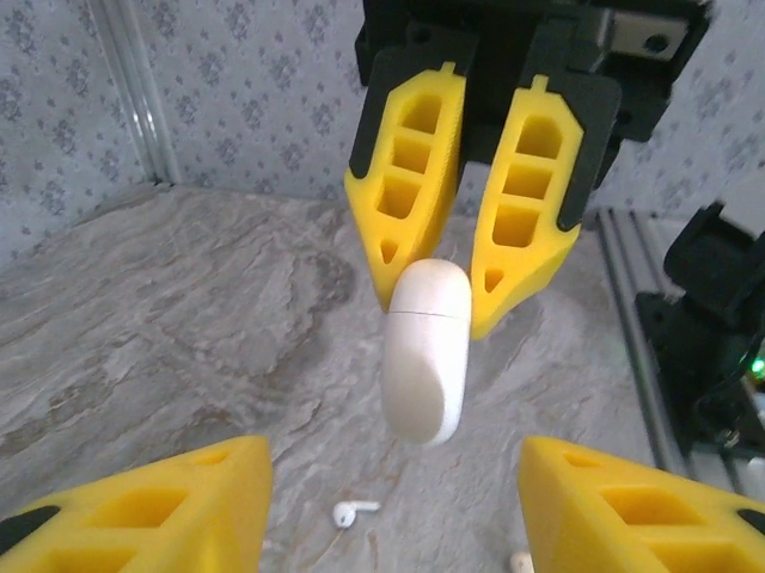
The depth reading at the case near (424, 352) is 11 centimetres.
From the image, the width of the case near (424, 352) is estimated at 2 centimetres.
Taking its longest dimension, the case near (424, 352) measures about 4 centimetres.
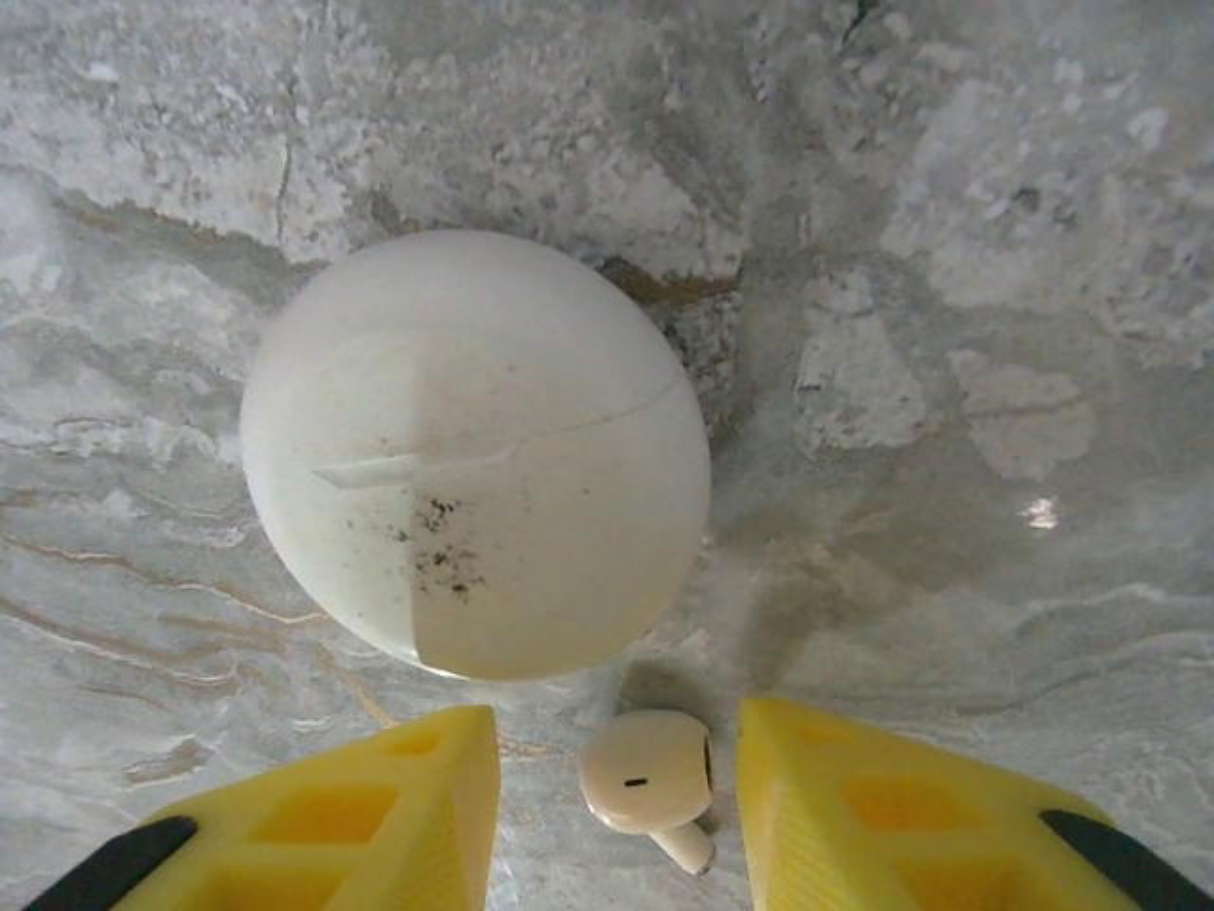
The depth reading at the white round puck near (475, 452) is 7 centimetres.
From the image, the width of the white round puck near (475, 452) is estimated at 5 centimetres.
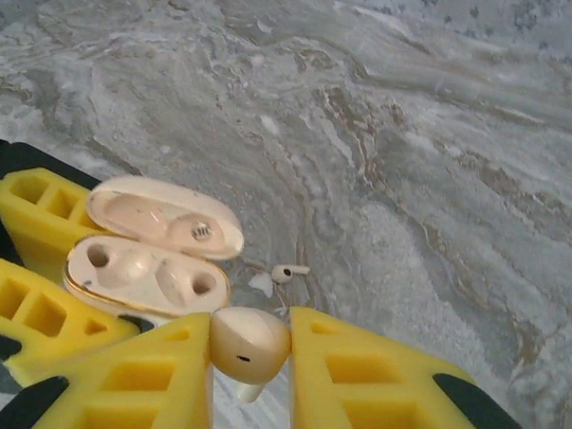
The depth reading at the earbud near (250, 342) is 8 centimetres.
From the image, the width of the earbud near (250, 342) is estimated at 2 centimetres.
